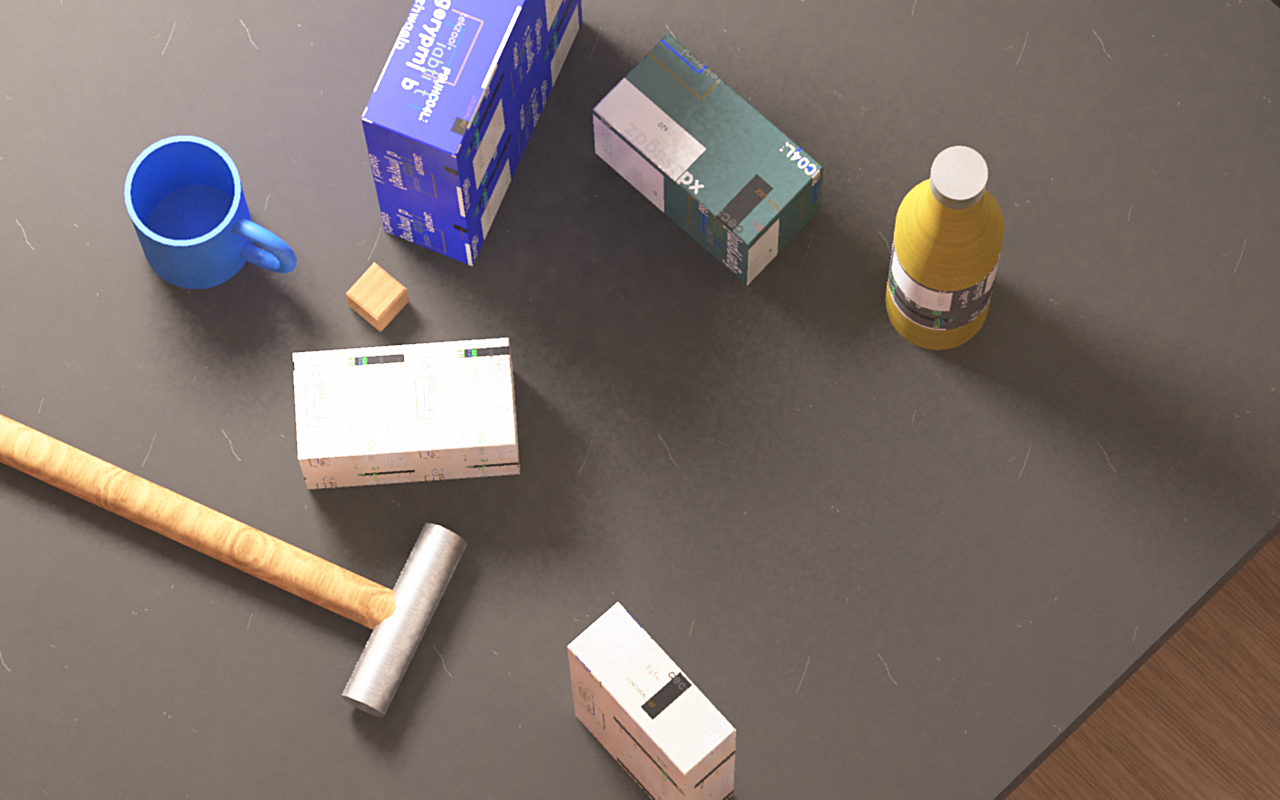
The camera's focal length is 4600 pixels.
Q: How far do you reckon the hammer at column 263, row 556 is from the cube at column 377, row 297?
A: 17 cm
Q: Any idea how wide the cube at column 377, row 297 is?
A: 3 cm
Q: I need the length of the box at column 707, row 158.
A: 14 cm
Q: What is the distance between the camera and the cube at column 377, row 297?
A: 265 cm
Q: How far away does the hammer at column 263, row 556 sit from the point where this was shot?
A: 261 cm
